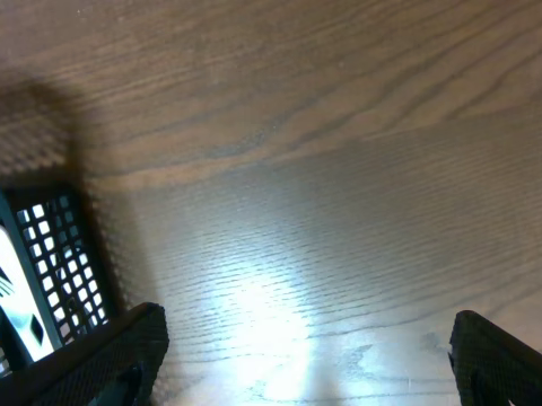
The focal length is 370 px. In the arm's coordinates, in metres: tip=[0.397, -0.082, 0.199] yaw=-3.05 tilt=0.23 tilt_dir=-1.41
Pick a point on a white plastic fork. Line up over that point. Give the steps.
White plastic fork: pixel (19, 314)
Where the gripper would land: (312, 193)
Error right in the picture ≈ -0.260 m
Error up in the picture ≈ -0.110 m
Picture right, in the arm's axes = (cos(yaw), sin(yaw)) = (cos(-3.05), sin(-3.05)) = (-0.996, -0.091)
Picture up, in the arm's axes = (-sin(yaw), cos(yaw)) = (0.091, -0.996)
Move = error right · picture right + error up · picture up = -0.260 · (-0.996, -0.091) + (-0.110) · (0.091, -0.996) = (0.249, 0.133) m
Goal = tip + move = (0.397, -0.082) + (0.249, 0.133) = (0.646, 0.051) m
Length of the move = √(0.249² + 0.133²) = 0.282 m
Already lined up (within 0.02 m)? 0.282 ≥ 0.02, so no
